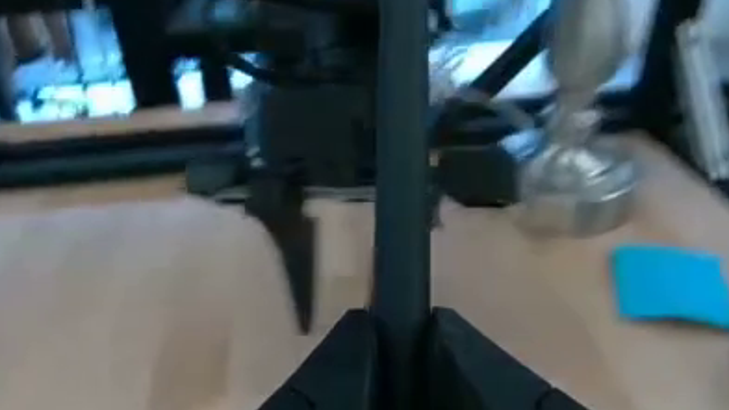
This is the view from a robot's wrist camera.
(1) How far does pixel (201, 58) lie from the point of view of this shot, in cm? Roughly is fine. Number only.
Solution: 84
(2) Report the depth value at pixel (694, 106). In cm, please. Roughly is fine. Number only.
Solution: 58
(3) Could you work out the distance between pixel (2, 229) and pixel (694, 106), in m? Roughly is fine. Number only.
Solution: 0.64
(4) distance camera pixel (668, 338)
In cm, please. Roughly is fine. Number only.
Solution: 39
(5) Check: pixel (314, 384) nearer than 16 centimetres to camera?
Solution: yep
